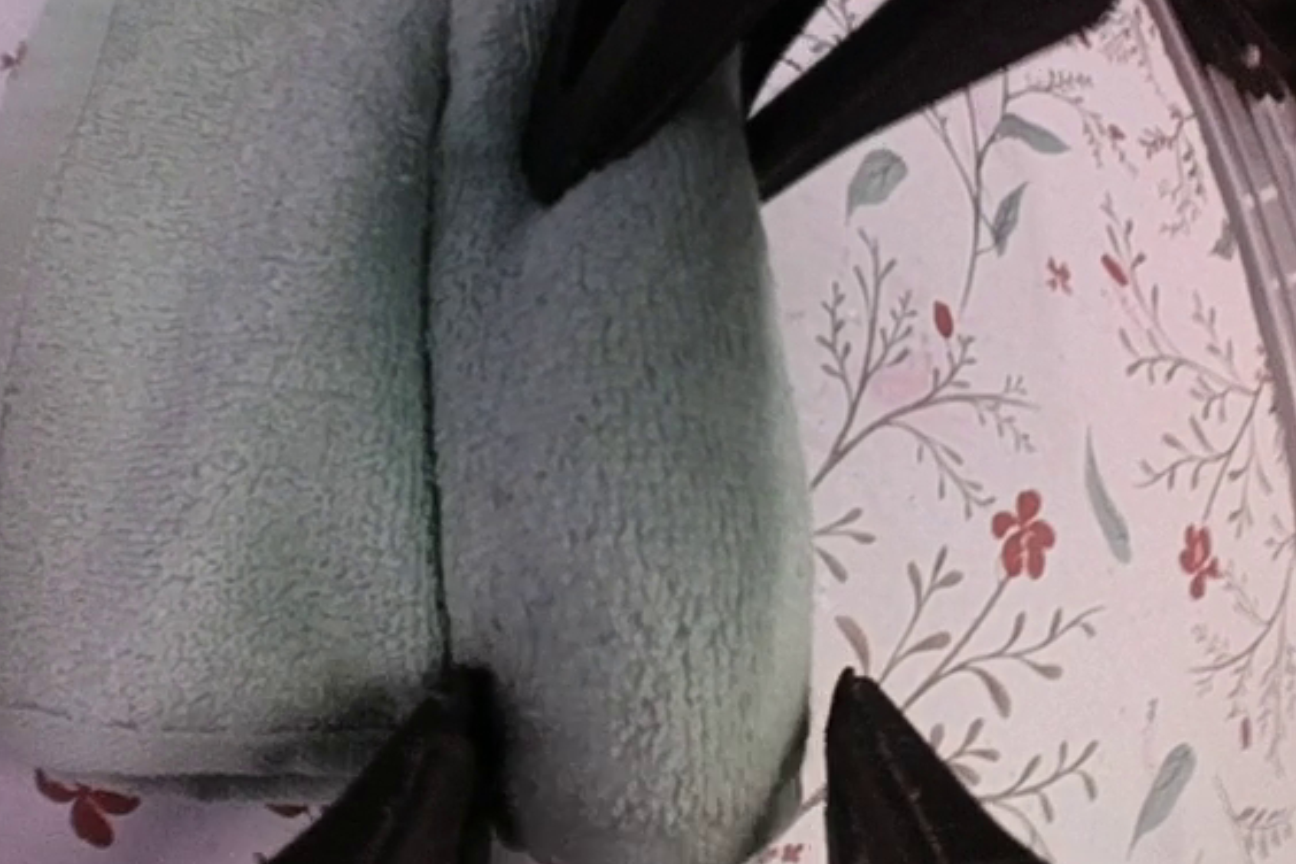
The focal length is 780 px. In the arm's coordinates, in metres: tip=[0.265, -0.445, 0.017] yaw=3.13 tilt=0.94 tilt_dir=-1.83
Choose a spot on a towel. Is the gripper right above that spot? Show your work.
Towel: pixel (184, 559)
Going straight down, the gripper lands at: (658, 713)
Error right in the image ≈ -0.062 m
Error up in the image ≈ 0.015 m
Image right, in the arm's axes = (cos(yaw), sin(yaw)) = (cos(3.13), sin(3.13)) = (-1.000, 0.012)
Image up, in the arm's axes = (-sin(yaw), cos(yaw)) = (-0.012, -1.000)
Move = error right * image right + error up * image up = -0.062 * (-1.000, 0.012) + 0.015 * (-0.012, -1.000) = (0.062, -0.016) m
Goal = tip + move = (0.265, -0.445) + (0.062, -0.016) = (0.327, -0.461) m
Distance to move = sqrt(0.062^2 + (-0.016)^2) = 0.064 m
Lined up (within 0.02 m)? 0.064 >= 0.02, so no
